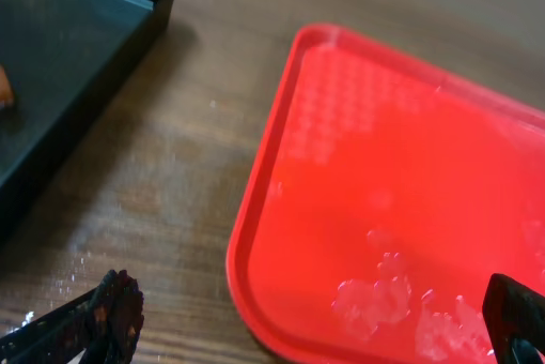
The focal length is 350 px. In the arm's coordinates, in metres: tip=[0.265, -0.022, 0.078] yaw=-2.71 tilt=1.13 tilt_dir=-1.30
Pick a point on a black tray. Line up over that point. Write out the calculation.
Black tray: at (68, 30)
Spot straight below the gripper: (254, 347)
Offset right in the picture ≈ -0.151 m
Offset up in the picture ≈ 0.193 m
Picture right, in the arm's axes = (cos(yaw), sin(yaw)) = (cos(-2.71), sin(-2.71)) = (-0.908, -0.418)
Picture up, in the arm's axes = (-sin(yaw), cos(yaw)) = (0.418, -0.908)
Move = offset right × picture right + offset up × picture up = -0.151 × (-0.908, -0.418) + 0.193 × (0.418, -0.908) = (0.218, -0.112) m
Target = tip + move = (0.265, -0.022) + (0.218, -0.112) = (0.483, -0.134) m
Distance to move = √(0.218² + (-0.112)²) = 0.245 m
Lined up before the move (within 0.02 m)? 0.245 ≥ 0.02, so no
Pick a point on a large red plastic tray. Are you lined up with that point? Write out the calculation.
Large red plastic tray: at (426, 186)
Spot straight below the gripper: (254, 347)
Offset right in the picture ≈ 0.127 m
Offset up in the picture ≈ 0.127 m
Picture right, in the arm's axes = (cos(yaw), sin(yaw)) = (cos(-2.71), sin(-2.71)) = (-0.908, -0.418)
Picture up, in the arm's axes = (-sin(yaw), cos(yaw)) = (0.418, -0.908)
Move = offset right × picture right + offset up × picture up = 0.127 × (-0.908, -0.418) + 0.127 × (0.418, -0.908) = (-0.062, -0.168) m
Target = tip + move = (0.265, -0.022) + (-0.062, -0.168) = (0.203, -0.190) m
Distance to move = √((-0.062)² + (-0.168)²) = 0.179 m
Lined up (within 0.02 m)? 0.179 ≥ 0.02, so no
